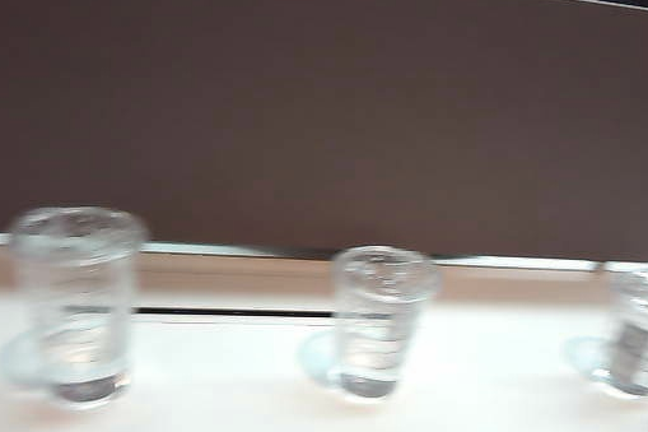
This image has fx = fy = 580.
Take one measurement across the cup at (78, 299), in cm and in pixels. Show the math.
True size ≈ 16.3 cm
Edge pixels: (78, 208), (78, 407)
Apparent size = 407 − 208 = 199 px
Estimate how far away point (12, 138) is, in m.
0.623
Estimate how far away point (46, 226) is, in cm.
44.7
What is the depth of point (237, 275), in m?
0.711
